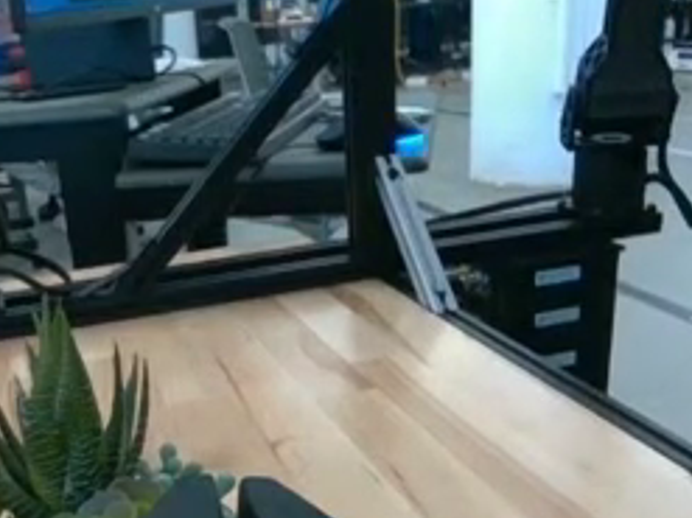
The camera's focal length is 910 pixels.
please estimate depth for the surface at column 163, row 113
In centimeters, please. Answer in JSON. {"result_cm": 107.6}
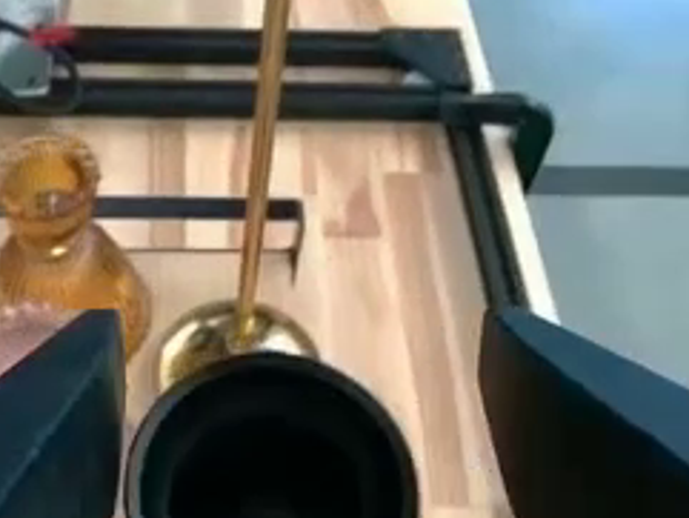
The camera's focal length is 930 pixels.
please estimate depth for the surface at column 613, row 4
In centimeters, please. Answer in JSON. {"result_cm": 224.7}
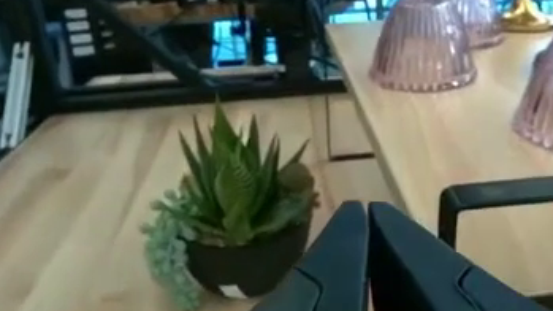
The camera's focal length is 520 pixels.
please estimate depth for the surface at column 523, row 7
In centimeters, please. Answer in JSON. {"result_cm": 42.9}
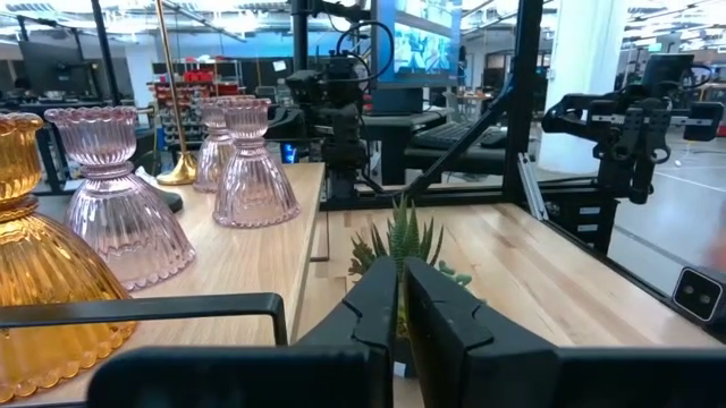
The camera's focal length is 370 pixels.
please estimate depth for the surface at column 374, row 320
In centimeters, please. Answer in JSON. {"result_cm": 6.7}
